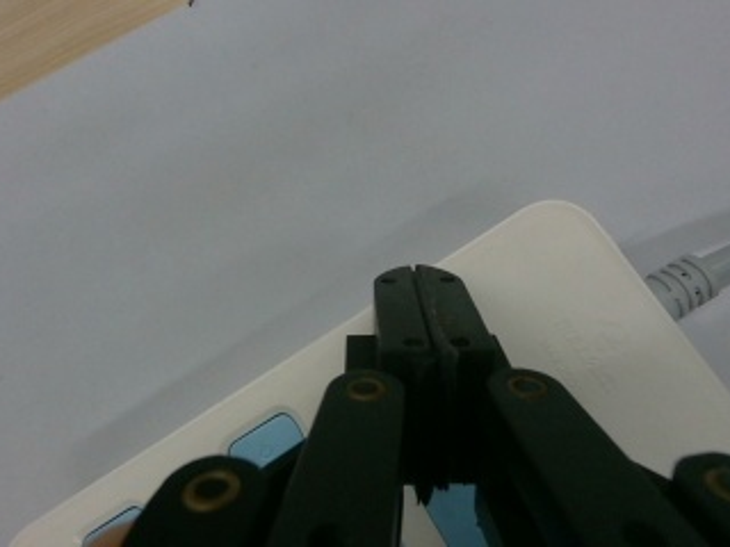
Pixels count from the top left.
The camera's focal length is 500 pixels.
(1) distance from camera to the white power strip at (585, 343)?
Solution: 0.107m
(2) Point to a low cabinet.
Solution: I don't see any low cabinet in this image.
